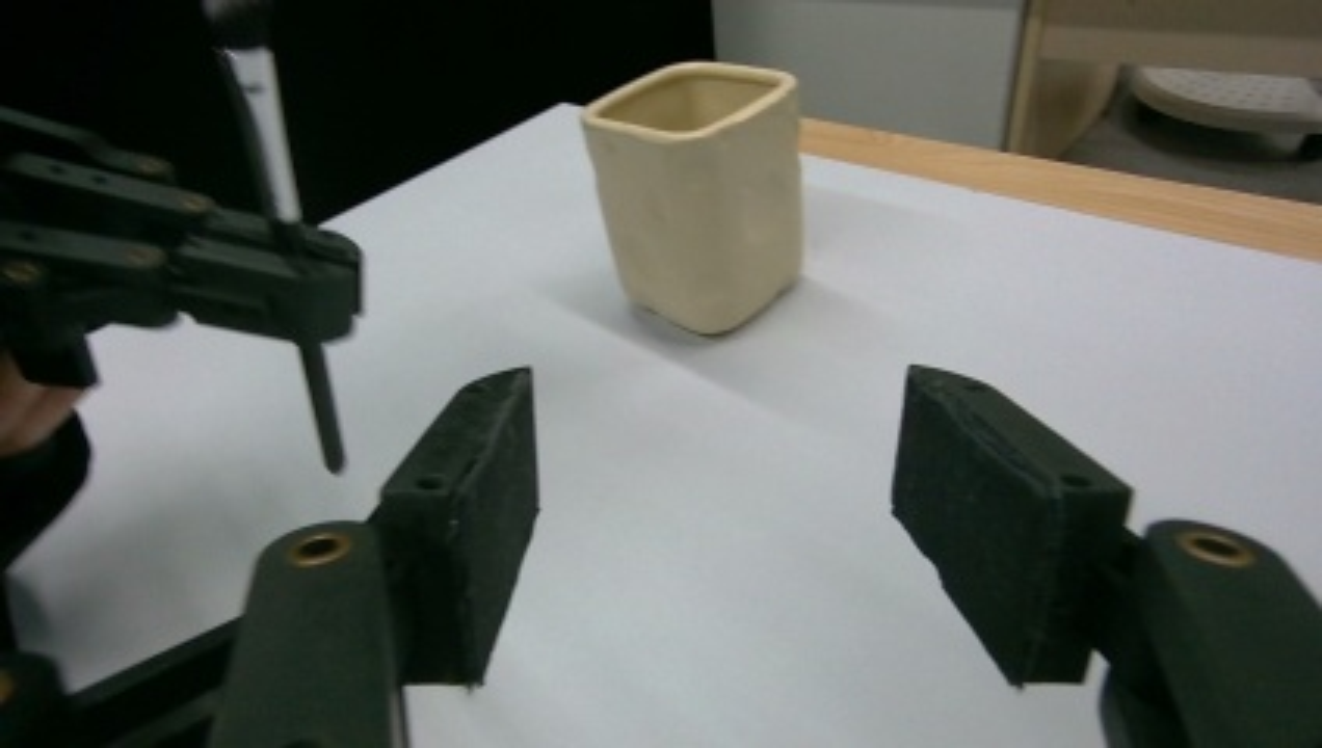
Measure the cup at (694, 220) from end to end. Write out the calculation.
Real span ~ 13.5 cm
Edge pixels: (687, 63), (699, 331)
Span in pixels = sqrt((699 - 687)**2 + (331 - 63)**2) = 268 px
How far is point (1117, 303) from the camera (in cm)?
31.1
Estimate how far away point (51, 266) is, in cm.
15.5
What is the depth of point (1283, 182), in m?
1.358
